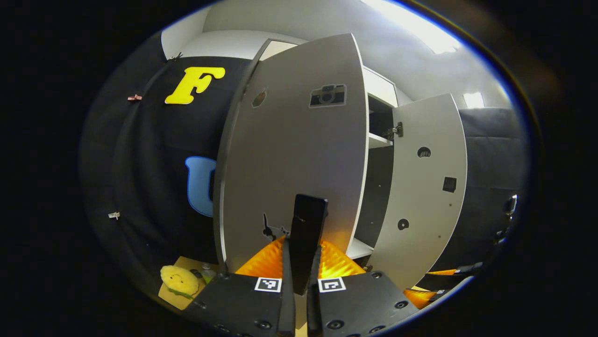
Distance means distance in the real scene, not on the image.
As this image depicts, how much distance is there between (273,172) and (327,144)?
8.2 centimetres

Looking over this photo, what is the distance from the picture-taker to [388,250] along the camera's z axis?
1.214 feet

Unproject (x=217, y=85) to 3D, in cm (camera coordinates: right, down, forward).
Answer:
(-43.2, -51.8, 59.9)

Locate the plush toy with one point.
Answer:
(180,280)

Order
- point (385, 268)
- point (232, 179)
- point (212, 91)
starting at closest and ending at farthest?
point (232, 179)
point (385, 268)
point (212, 91)

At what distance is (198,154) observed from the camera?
1.925ft

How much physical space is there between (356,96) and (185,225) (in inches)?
33.64

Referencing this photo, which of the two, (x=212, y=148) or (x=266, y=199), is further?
(x=212, y=148)

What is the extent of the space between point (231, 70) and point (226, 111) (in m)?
0.323

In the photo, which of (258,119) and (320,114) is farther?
(258,119)

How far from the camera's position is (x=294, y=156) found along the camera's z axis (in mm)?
173

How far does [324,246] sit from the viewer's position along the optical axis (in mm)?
110

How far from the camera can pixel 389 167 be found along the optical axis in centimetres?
45.9

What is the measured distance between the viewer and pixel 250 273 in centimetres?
6.9

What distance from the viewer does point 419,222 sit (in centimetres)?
29.3

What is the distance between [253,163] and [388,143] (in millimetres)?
467

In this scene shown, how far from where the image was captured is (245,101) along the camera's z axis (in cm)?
27.4

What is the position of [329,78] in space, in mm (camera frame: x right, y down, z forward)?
(41, -135, 156)
